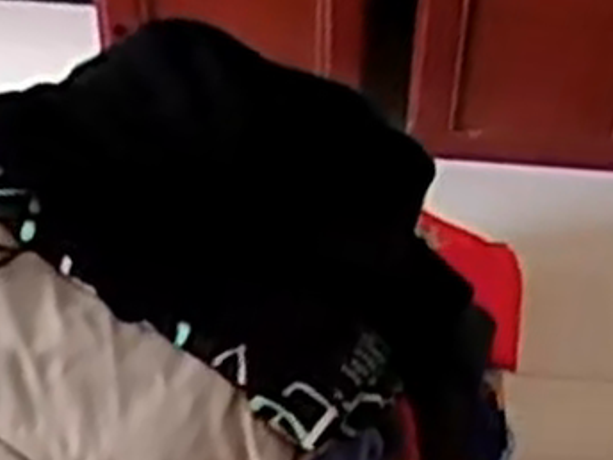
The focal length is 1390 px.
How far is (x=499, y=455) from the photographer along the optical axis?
1.135 meters

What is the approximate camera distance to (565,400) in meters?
1.744

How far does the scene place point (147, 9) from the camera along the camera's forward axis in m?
1.943

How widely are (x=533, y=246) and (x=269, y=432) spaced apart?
1.373 meters

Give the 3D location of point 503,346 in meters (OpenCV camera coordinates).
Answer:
(0.171, 0.102, 1.205)

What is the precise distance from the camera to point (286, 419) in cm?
90.1

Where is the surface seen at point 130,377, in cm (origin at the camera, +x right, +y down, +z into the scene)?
(-11.3, 9.5, 89.9)

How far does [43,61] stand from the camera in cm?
228.4

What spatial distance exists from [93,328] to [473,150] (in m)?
1.147

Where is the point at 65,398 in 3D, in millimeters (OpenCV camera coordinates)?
(-153, 107, 886)

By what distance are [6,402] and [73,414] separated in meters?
0.043

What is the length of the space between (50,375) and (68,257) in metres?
0.094

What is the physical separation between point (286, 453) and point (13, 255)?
0.226 m

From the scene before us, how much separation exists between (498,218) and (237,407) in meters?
1.297

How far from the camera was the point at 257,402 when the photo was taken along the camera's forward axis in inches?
35.39

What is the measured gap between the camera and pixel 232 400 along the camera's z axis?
0.897m

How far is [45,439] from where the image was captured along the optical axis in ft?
2.889

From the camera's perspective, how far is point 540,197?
2094mm
